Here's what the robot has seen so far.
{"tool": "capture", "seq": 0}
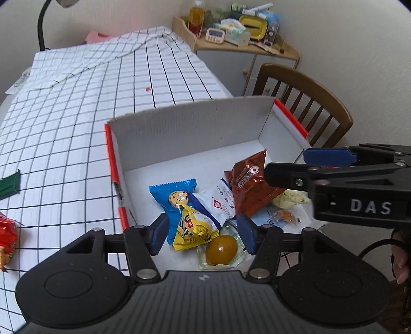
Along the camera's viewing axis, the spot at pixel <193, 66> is 563 mm out.
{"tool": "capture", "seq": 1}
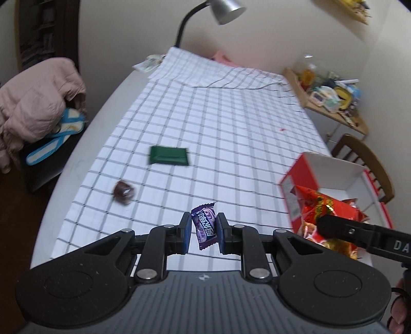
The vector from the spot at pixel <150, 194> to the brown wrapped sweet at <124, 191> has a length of 53 mm.
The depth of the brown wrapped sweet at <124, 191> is 313 mm.
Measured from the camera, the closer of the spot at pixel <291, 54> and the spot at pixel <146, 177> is the spot at pixel <146, 177>.
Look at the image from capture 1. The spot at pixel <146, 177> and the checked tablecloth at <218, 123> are 283 mm apart.
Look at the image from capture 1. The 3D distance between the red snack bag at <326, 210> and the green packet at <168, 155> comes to 329 mm.
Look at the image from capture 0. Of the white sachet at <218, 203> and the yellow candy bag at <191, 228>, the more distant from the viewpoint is the white sachet.
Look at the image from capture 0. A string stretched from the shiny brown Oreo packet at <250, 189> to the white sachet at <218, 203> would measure 47 mm.
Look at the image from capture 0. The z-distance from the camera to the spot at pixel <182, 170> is 323 mm.
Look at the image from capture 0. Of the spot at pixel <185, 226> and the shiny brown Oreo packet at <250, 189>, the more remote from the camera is the shiny brown Oreo packet at <250, 189>.
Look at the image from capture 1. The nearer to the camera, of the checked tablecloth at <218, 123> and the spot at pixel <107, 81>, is the checked tablecloth at <218, 123>.
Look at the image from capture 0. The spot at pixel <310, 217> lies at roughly 297 mm from the camera.
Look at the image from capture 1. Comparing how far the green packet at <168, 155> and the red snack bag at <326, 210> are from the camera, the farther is the green packet.
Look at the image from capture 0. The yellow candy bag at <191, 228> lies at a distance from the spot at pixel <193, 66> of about 543 mm.
